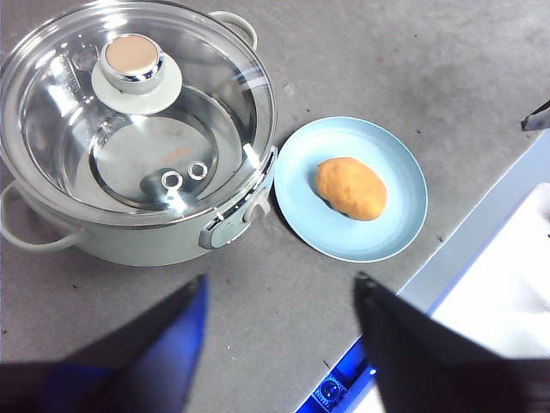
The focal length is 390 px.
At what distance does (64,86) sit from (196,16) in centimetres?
14.5

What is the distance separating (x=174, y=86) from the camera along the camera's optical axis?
321 millimetres

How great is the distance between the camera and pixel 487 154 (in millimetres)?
570

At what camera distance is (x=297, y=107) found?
0.547 metres

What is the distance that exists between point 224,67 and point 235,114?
2.19 inches

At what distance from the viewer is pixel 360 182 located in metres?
0.457

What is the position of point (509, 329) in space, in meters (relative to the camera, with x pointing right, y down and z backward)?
(0.273, 0.147, -0.469)

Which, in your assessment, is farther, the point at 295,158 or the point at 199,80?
the point at 295,158

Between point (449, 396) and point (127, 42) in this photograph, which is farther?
point (127, 42)

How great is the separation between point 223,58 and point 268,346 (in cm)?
30.9

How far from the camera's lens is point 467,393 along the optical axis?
0.221 feet

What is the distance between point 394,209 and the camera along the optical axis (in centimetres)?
50.1

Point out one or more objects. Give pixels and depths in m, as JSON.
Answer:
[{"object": "plate", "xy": [404, 218], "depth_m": 0.495}, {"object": "steamer", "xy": [129, 244], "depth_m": 0.337}]

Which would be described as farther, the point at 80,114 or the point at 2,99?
the point at 80,114

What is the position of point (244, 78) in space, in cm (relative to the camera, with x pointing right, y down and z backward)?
(-3.8, -13.0, -39.8)

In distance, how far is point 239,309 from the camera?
0.432 metres

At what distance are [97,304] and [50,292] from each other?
4.9 centimetres

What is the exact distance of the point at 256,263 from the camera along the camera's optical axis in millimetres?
454
